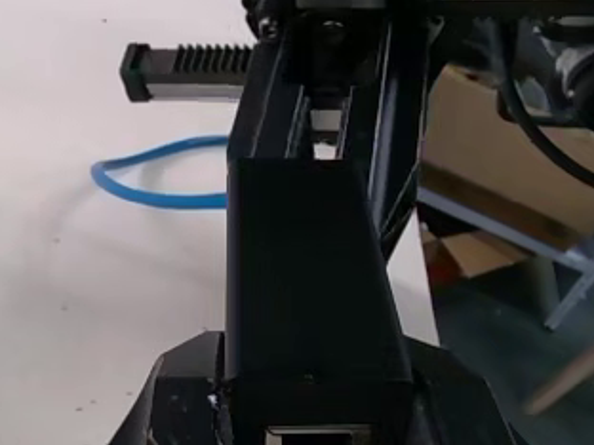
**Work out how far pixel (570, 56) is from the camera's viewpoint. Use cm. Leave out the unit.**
31.0

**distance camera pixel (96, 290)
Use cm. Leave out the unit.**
29.2

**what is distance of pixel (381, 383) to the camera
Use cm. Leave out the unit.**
7.4

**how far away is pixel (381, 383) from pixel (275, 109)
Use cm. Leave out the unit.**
8.0

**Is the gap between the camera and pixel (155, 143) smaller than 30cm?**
no

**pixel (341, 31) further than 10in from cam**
no

